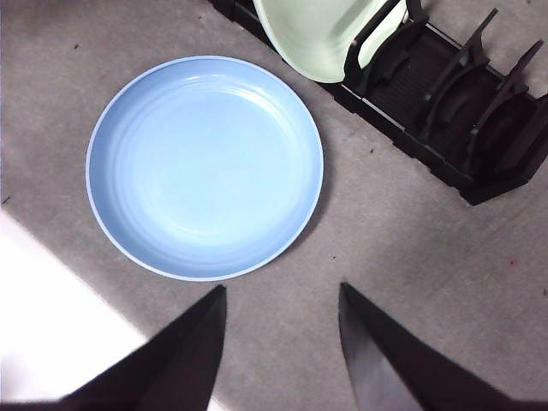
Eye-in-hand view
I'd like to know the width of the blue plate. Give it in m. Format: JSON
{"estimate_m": 0.199}
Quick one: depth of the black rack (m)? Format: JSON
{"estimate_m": 0.364}
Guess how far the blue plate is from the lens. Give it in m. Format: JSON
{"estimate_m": 0.353}
